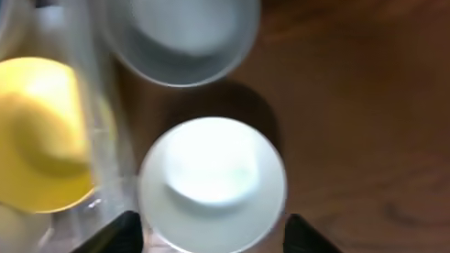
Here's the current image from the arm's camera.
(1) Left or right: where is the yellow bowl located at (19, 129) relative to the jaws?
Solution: left
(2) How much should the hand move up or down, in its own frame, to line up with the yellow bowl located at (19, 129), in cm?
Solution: down by 3.8
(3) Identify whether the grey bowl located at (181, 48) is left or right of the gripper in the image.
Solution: left
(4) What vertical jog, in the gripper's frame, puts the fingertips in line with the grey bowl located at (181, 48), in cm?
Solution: up by 2.5
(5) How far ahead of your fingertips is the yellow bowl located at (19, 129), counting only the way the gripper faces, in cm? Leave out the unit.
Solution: 16.3
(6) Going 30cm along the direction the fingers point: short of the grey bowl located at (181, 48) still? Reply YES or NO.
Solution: NO
